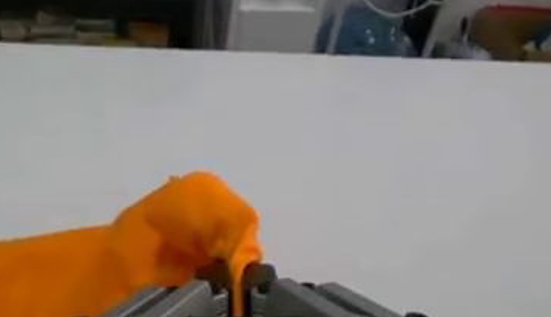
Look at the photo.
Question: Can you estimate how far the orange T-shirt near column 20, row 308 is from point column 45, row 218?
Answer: Around 96 millimetres.

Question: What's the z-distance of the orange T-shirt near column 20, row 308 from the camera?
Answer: Around 276 millimetres.

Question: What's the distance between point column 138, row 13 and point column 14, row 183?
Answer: Around 1532 millimetres.

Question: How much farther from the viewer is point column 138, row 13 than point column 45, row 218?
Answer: Around 1422 millimetres.

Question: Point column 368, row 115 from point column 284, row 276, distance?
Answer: Around 236 millimetres.

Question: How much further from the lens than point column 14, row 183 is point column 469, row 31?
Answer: Around 1834 millimetres.

